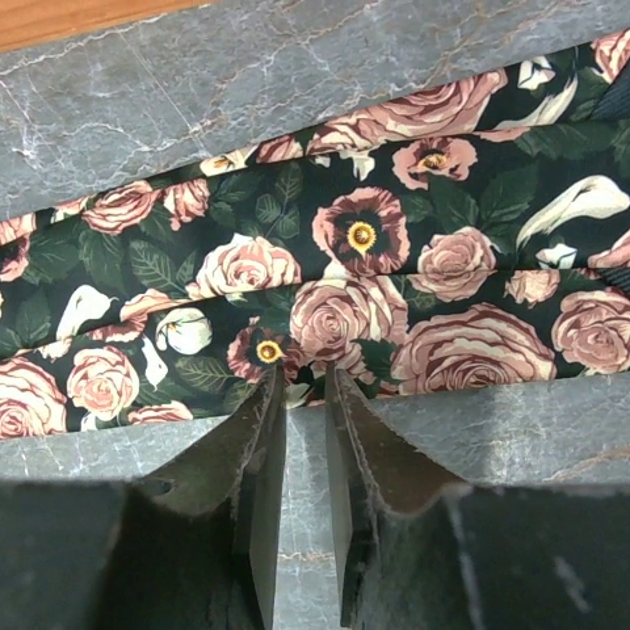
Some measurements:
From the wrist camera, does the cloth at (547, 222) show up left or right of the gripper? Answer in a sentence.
The cloth lies to the gripper's right.
